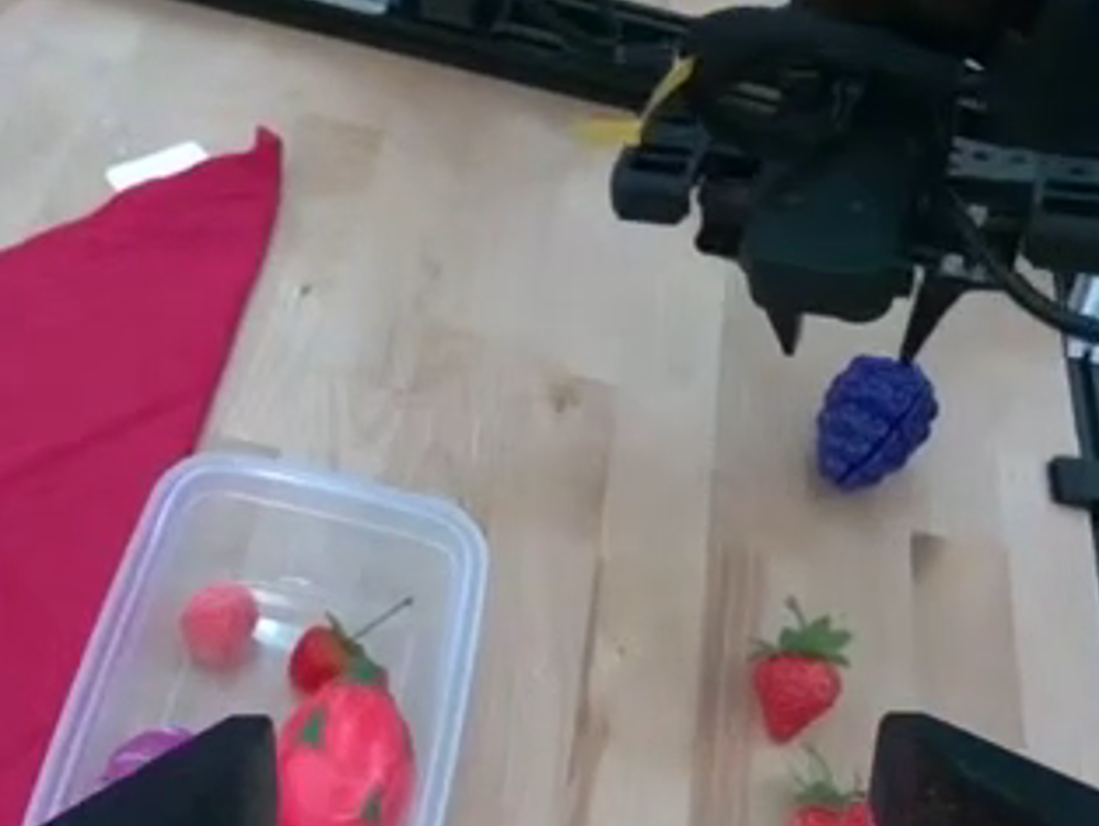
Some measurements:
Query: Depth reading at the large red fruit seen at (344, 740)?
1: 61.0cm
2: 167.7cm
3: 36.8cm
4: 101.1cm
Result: 3
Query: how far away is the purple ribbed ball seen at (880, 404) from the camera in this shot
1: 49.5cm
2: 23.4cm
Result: 1
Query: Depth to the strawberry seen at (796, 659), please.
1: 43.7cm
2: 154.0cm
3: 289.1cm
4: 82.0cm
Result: 1
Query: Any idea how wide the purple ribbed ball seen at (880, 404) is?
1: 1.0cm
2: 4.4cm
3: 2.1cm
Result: 2
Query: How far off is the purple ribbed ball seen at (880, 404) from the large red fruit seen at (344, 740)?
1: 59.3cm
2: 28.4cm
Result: 2
